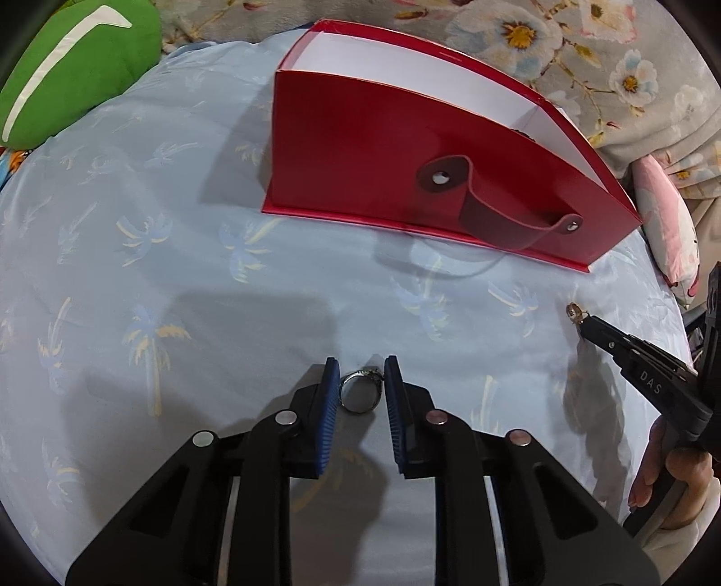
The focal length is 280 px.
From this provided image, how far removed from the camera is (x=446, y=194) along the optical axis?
15.6 cm

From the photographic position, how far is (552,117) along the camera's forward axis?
25.7 cm

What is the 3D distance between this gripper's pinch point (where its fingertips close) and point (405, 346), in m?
0.03

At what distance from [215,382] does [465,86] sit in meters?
0.41

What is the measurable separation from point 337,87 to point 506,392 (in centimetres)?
18.5

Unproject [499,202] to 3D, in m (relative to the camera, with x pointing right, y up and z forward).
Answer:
(0.091, 0.059, 0.159)

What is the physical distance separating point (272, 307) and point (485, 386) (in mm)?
125

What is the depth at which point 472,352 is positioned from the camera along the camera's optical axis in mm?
150

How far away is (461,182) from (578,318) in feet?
0.55

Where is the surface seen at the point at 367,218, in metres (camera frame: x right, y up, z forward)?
(0.004, 0.048, 0.175)

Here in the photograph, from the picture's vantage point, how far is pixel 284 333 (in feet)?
0.43

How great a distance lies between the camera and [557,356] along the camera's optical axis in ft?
0.54

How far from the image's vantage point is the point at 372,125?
116 millimetres

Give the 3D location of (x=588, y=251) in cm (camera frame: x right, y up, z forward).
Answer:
(22.7, 4.1, 20.5)

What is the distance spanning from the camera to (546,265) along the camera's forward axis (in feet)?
0.69

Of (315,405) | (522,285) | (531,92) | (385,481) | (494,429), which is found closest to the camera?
(315,405)

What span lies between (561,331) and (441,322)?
0.384 ft

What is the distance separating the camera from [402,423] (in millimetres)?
77

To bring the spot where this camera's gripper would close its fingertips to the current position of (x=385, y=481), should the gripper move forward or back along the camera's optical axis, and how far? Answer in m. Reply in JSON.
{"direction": "back", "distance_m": 0.023}

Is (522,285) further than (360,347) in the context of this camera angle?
Yes

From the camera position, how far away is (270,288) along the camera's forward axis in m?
0.14

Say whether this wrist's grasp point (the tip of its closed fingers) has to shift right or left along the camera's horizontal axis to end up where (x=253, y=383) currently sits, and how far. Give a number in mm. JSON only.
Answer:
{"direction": "left", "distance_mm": 49}

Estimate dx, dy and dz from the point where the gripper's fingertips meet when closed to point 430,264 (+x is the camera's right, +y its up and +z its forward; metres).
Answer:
(0.045, 0.052, 0.042)

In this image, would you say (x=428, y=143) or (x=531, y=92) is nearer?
(x=428, y=143)

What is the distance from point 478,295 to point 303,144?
140 millimetres

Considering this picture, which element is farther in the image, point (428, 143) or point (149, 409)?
point (428, 143)

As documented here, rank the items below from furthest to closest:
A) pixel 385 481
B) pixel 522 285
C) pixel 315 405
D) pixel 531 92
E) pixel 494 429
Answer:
pixel 531 92, pixel 522 285, pixel 494 429, pixel 385 481, pixel 315 405
